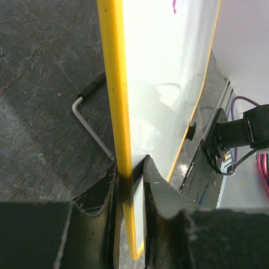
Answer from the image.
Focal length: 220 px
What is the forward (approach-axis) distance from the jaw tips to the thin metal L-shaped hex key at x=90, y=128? 8.1 cm
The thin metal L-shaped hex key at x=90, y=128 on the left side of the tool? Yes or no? yes
